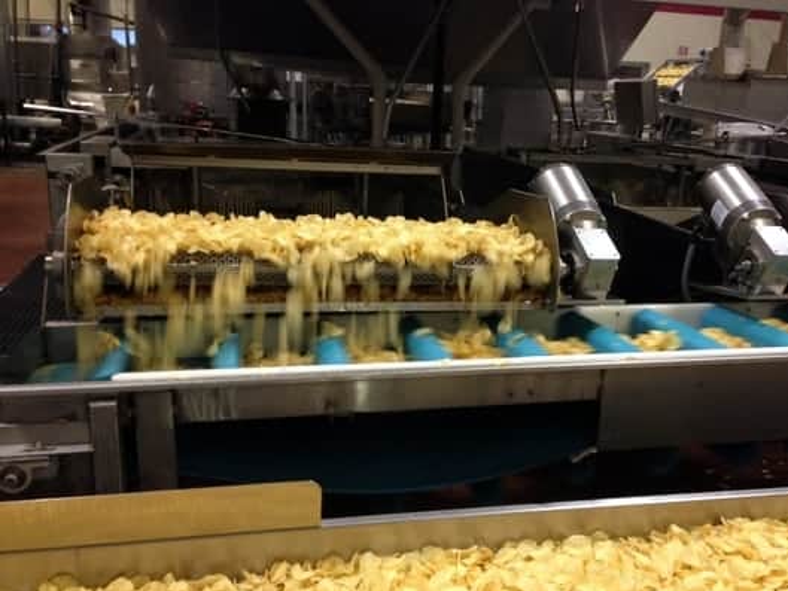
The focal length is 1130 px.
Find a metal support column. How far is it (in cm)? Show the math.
Location: (155, 439)
Endpoints: (152, 392), (158, 487)
Size in pixels = sqrt((158 - 152)^2 + (487 - 392)^2) = 95 px
True size ≈ 20.9 cm
Depth = focal length * true size / size in pixels = 1130 * 20.9 / 95 = 248.6 cm
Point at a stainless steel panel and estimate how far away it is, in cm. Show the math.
Location: (383, 395)
Endpoints: (178, 404), (598, 386)
Size in pixels = sqrt((598 - 178)^2 + (404 - 386)^2) = 420 px
True size ≈ 95.6 cm
Depth = focal length * true size / size in pixels = 1130 * 95.6 / 420 = 257.2 cm
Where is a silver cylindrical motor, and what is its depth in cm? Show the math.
Location: (578, 231)
Endpoints: (556, 163), (602, 298)
Size in pixels = sqrt((602 - 556)^2 + (298 - 163)^2) = 143 px
True size ≈ 37.7 cm
Depth = focal length * true size / size in pixels = 1130 * 37.7 / 143 = 297.9 cm
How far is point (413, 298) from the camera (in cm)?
286.1
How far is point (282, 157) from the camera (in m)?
3.55
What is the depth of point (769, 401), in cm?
284.4
